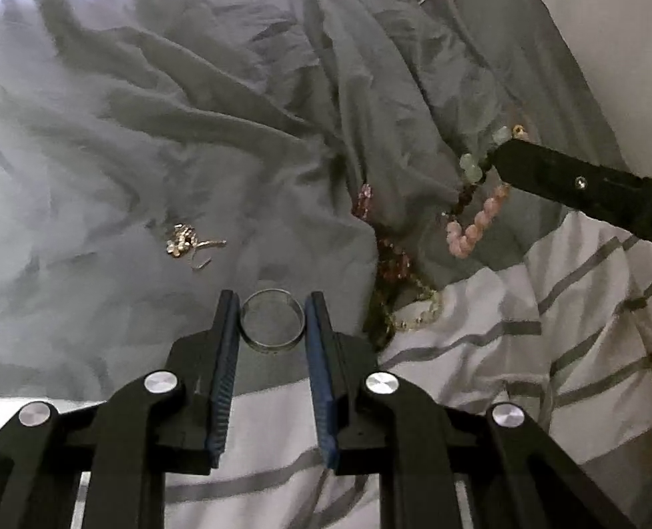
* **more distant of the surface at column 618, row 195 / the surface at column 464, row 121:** The surface at column 464, row 121.
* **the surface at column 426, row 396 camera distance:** 3.2 inches.
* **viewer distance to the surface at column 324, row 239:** 10.9 inches.
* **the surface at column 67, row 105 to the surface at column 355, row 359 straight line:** 12.1 inches.
